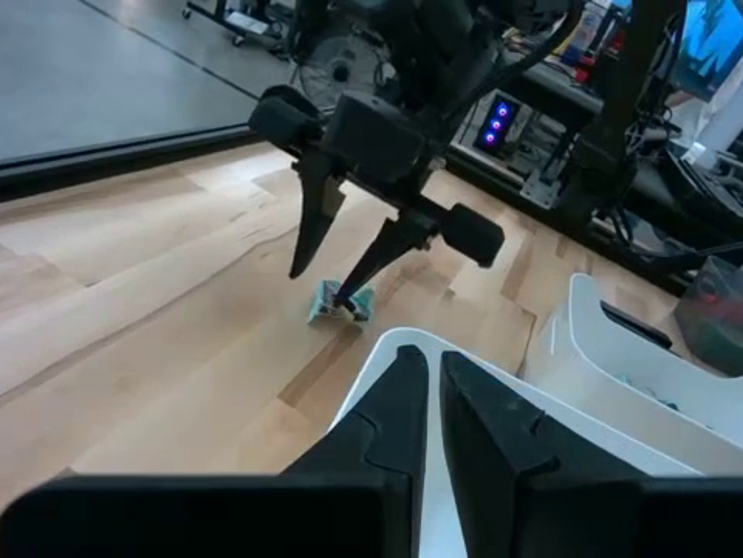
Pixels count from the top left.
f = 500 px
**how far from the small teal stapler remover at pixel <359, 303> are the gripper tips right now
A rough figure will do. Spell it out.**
Twenty-six centimetres.

